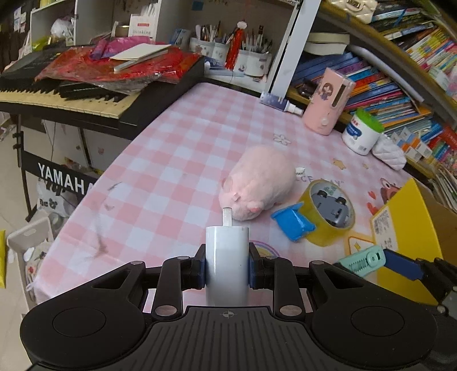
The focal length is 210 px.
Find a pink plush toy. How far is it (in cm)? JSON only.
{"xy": [260, 181], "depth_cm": 23.3}
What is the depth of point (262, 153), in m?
0.252
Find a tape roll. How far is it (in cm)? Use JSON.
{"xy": [326, 235], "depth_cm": 25.6}
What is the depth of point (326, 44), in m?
0.426
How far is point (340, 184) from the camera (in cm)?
38.1
